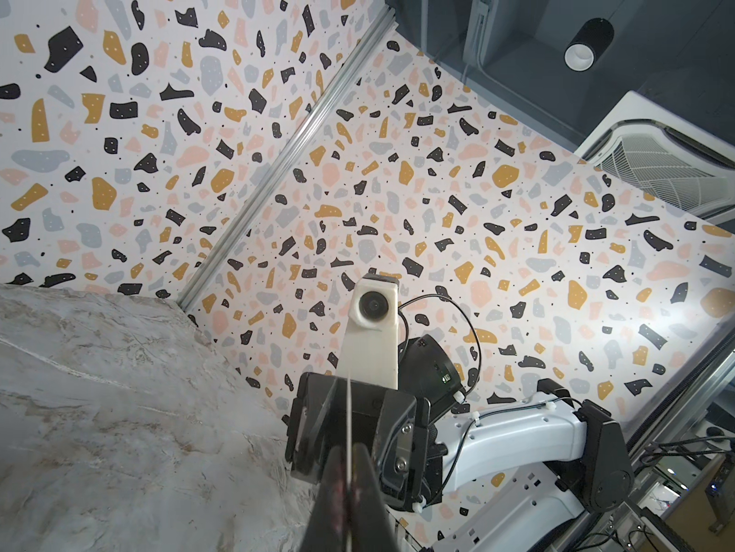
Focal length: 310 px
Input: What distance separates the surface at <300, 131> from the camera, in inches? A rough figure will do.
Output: ~34 in
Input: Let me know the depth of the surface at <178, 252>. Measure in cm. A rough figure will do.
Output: ~75 cm
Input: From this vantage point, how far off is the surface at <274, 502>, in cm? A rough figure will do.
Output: ~50 cm
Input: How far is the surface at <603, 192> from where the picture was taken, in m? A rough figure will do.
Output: ~0.79 m
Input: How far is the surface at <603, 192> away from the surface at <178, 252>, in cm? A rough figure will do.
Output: ~104 cm
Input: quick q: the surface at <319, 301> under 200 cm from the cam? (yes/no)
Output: yes
